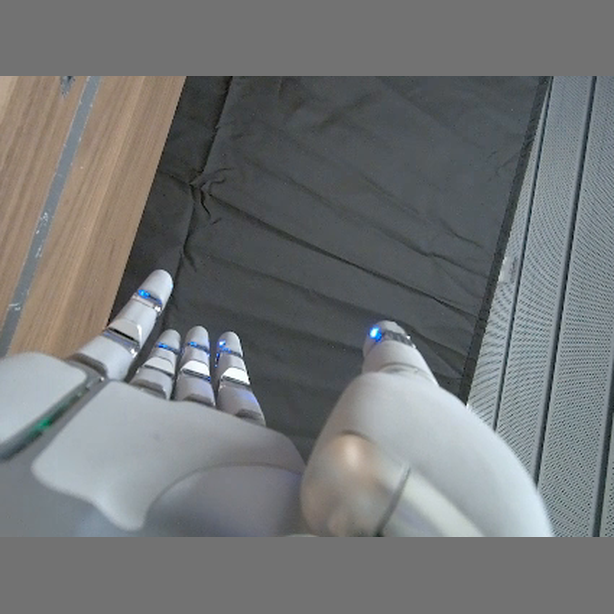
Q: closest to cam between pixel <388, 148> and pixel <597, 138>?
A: pixel <388, 148>
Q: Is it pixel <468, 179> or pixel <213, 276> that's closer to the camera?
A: pixel <213, 276>
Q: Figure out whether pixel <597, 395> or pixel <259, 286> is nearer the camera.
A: pixel <259, 286>
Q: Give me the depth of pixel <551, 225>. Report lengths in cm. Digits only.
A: 160.3
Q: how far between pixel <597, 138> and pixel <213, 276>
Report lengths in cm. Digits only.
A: 174.5
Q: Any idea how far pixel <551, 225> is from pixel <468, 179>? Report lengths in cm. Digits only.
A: 95.6
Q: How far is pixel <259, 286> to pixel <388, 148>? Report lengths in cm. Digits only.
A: 45.0
